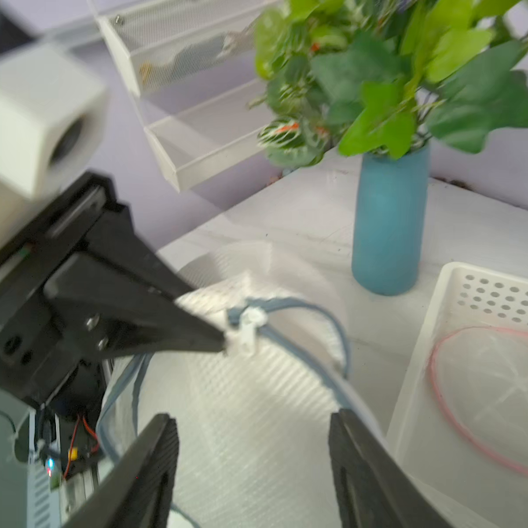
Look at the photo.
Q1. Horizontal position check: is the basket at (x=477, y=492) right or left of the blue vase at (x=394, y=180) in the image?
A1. right

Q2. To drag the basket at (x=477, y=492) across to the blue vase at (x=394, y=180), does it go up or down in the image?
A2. up

